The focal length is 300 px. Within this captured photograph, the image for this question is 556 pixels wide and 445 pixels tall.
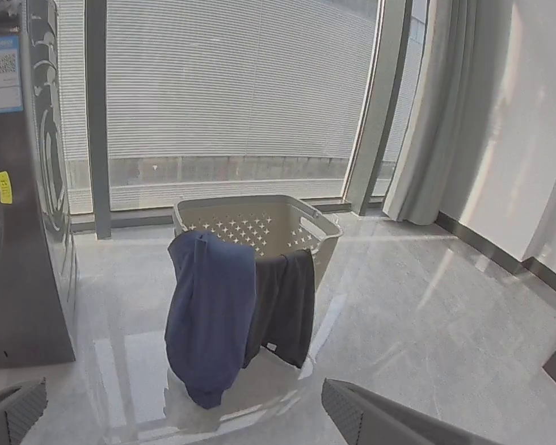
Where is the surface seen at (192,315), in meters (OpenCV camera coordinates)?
(-0.153, 0.176, 0.522)

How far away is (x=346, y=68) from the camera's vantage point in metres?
1.582

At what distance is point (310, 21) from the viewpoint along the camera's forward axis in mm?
1338

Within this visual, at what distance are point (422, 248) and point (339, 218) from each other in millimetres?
503

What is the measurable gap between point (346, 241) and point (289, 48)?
3.203ft

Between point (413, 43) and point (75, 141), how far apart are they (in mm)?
1855

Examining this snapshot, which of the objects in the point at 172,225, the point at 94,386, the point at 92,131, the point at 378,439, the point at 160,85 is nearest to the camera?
the point at 378,439

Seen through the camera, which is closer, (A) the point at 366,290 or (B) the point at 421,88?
(A) the point at 366,290

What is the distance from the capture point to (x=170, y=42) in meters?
1.031

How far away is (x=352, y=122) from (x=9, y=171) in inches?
69.51

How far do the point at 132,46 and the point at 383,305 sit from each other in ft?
4.527

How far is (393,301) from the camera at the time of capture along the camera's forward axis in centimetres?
116.0

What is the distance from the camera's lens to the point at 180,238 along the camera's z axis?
545 mm

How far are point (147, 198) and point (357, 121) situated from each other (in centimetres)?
130.2

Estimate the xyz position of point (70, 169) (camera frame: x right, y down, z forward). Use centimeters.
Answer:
(-81.7, -22.8, 98.0)

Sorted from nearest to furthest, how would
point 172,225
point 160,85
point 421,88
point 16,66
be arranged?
point 16,66, point 160,85, point 172,225, point 421,88

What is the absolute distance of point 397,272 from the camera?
1372 mm

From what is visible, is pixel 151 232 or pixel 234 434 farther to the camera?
pixel 151 232

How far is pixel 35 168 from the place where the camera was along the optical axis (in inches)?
13.65

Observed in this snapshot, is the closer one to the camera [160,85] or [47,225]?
[47,225]

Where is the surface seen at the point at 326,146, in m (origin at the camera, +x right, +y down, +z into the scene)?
(0.293, -0.436, 1.756)

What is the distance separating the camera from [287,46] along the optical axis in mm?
1330

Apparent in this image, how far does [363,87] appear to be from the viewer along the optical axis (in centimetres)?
170.7
